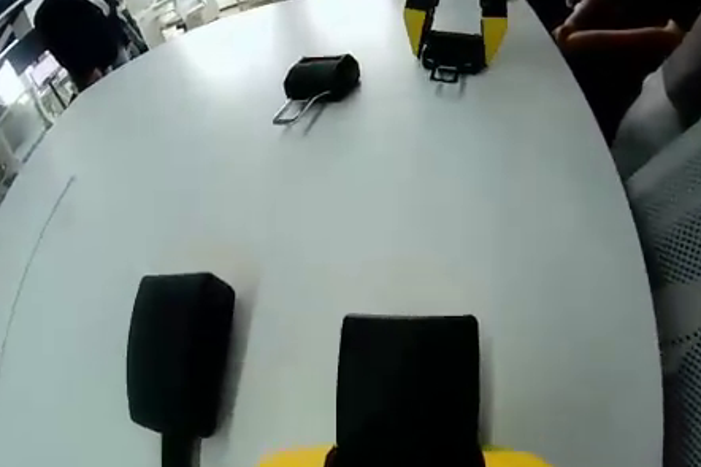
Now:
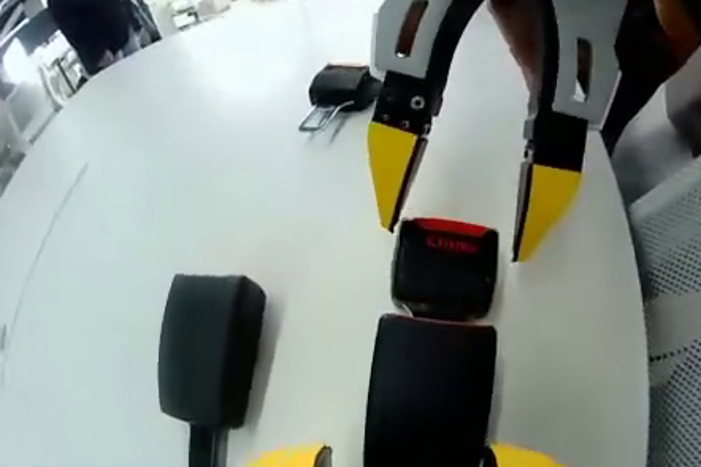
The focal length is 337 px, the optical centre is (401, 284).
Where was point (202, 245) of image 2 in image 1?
[175, 246]
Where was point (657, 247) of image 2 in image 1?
[660, 220]
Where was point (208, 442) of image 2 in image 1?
[180, 452]
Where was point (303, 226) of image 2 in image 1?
[275, 219]
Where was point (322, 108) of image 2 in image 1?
[297, 100]
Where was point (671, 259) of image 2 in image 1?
[677, 233]
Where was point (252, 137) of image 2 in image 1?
[227, 135]
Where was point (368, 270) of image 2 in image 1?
[343, 261]
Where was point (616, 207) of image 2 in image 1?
[612, 182]
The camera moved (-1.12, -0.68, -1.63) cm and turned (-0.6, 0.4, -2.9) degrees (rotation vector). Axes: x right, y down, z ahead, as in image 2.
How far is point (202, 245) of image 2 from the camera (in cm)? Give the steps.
Same point in image 1: (175, 246)
Lens distortion: too large to triangulate
Depth by eye ≈ 18.8 cm
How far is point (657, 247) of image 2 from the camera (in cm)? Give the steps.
Same point in image 1: (660, 220)
Lens distortion: too large to triangulate
Depth by eye ≈ 17.6 cm
